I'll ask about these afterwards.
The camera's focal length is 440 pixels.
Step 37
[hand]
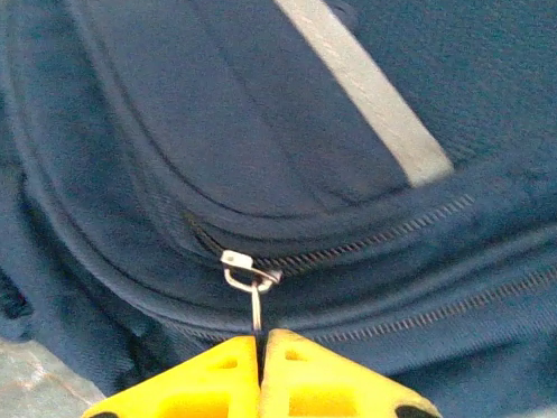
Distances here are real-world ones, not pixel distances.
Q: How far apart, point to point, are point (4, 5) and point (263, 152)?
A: roughly 127 millimetres
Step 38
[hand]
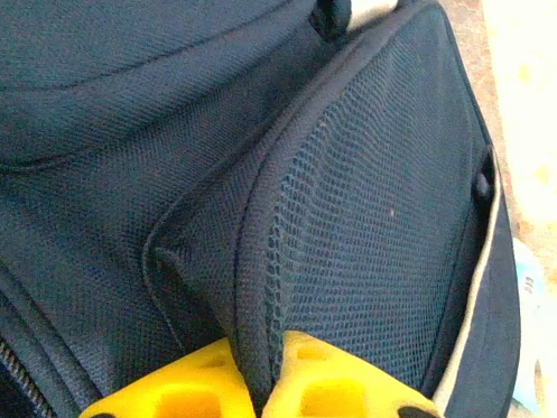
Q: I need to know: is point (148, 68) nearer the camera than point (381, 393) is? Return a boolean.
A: false
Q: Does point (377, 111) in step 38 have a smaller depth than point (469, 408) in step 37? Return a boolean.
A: true
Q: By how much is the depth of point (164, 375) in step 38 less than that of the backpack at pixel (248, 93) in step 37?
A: 71 millimetres
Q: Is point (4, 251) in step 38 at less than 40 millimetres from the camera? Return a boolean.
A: false
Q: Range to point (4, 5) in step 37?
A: roughly 169 millimetres
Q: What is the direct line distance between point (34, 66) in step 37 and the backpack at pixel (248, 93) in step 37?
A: roughly 85 millimetres
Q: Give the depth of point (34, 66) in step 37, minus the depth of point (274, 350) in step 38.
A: 84 millimetres
